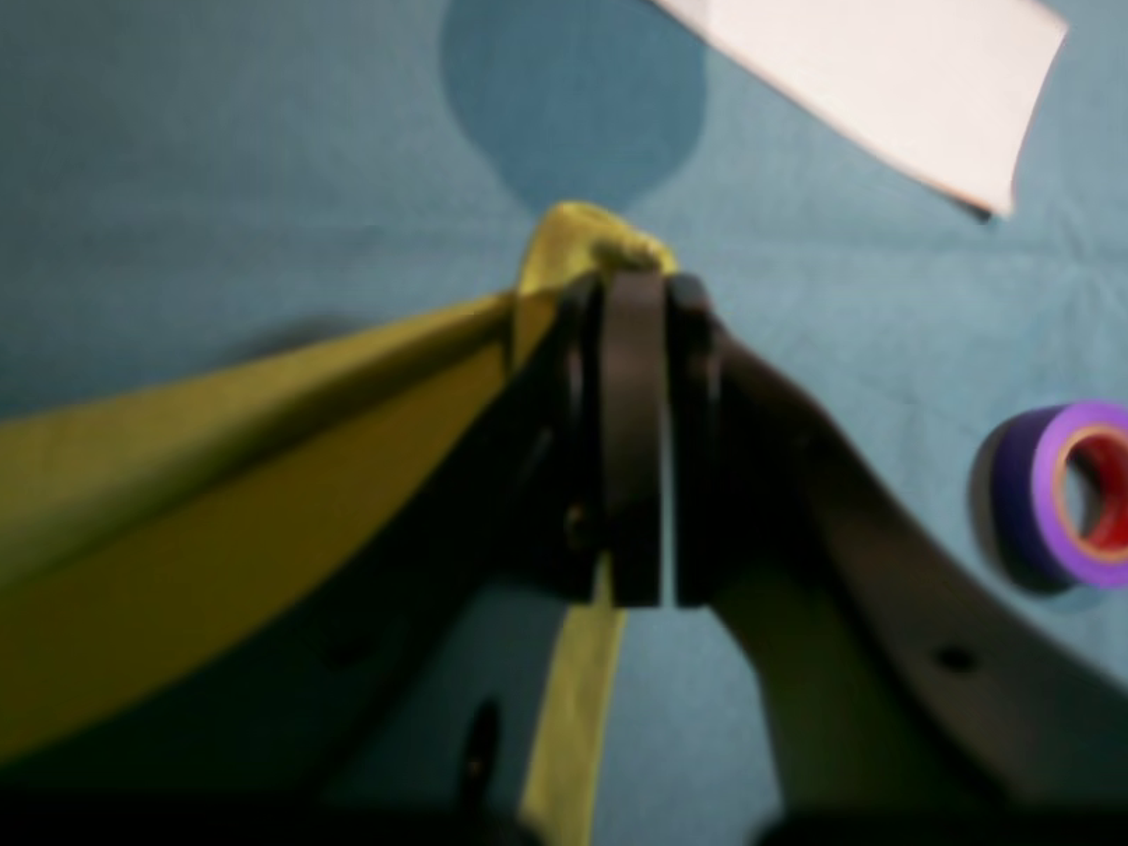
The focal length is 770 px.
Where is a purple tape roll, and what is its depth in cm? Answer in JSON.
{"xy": [1090, 435], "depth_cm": 20.8}
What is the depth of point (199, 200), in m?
0.15
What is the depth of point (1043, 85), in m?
0.24
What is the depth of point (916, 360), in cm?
20.7
